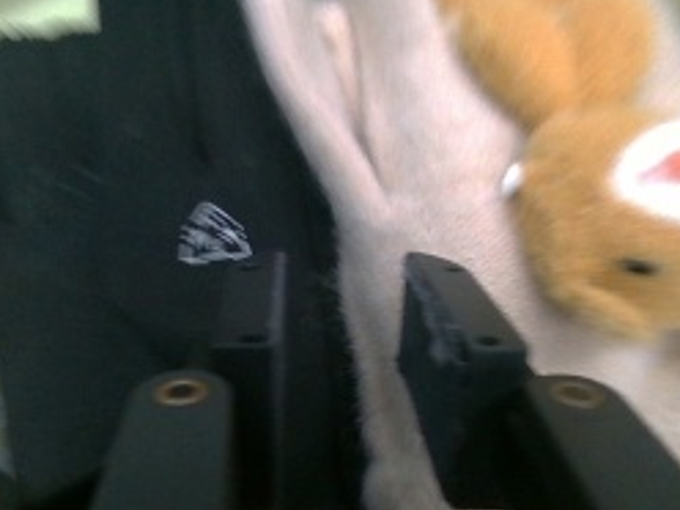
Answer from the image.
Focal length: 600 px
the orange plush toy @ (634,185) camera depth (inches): 5
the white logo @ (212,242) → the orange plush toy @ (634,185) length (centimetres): 9
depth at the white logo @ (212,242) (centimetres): 13
